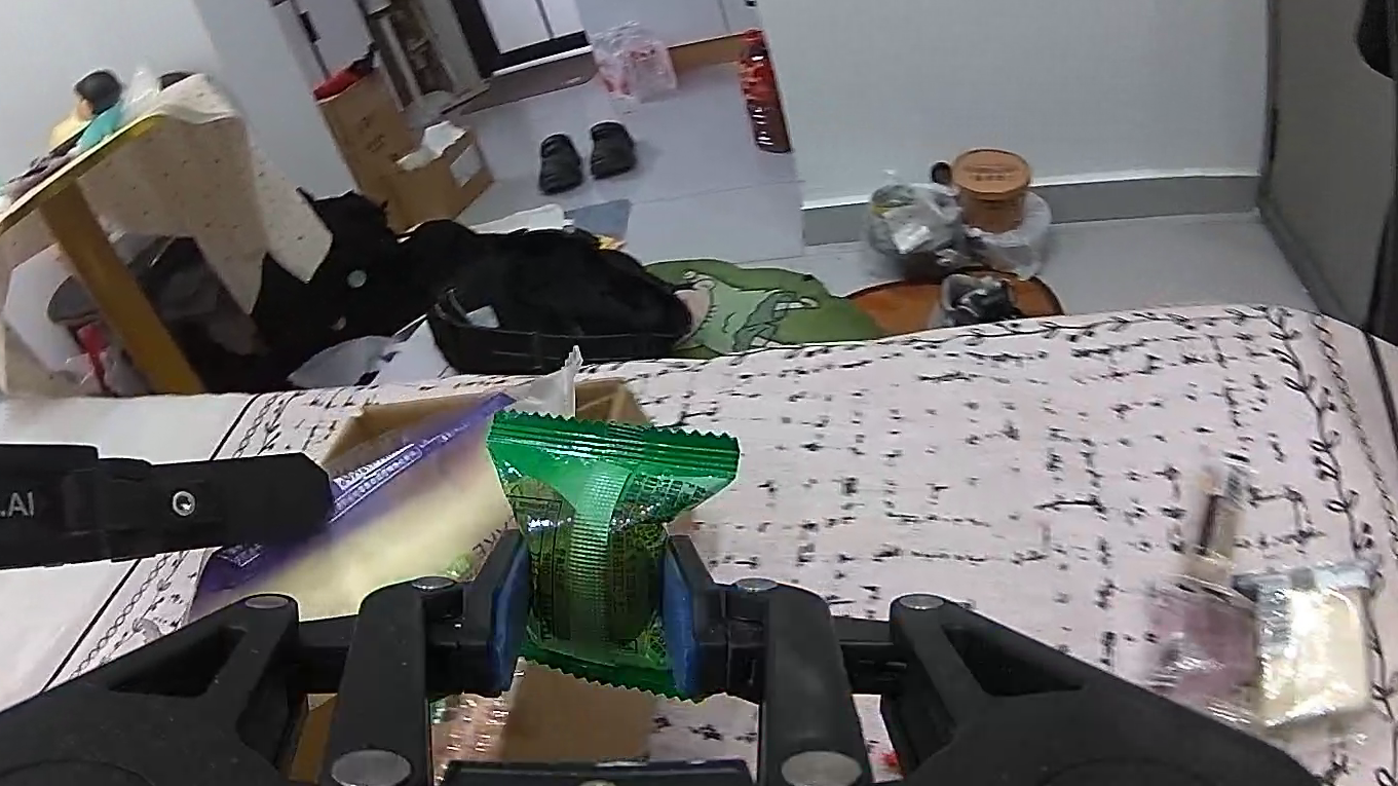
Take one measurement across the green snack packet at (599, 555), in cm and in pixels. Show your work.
True size: about 4.7 cm
Opposite edges: (585, 676), (616, 423)
Size in pixels = sqrt((616 - 585)^2 + (676 - 423)^2) = 255 px
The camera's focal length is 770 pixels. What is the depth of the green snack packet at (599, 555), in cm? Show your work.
Depth = focal length * true size / size in pixels = 770 * 4.7 / 255 = 14.2 cm
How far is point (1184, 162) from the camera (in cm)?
101.3
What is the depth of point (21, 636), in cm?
46.5
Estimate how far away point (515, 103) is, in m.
2.669
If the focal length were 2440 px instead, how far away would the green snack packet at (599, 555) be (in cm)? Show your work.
Depth = focal length * true size / size in pixels = 2440 * 4.7 / 255 = 45.0 cm
